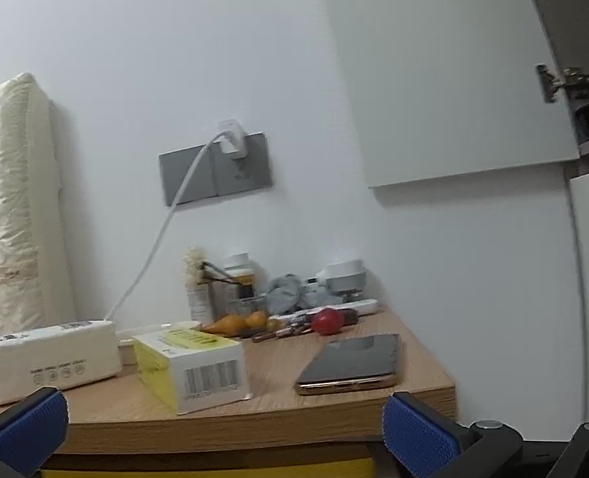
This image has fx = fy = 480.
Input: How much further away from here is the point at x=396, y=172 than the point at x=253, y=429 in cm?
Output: 42.8 cm farther.
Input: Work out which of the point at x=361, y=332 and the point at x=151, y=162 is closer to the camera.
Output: The point at x=361, y=332, it seems.
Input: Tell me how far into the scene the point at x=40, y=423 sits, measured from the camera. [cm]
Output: The depth is 10.2 cm.
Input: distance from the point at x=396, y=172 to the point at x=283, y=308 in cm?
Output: Roughly 26.1 cm in a straight line.
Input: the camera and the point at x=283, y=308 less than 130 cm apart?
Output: Yes.
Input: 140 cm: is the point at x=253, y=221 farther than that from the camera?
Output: No.
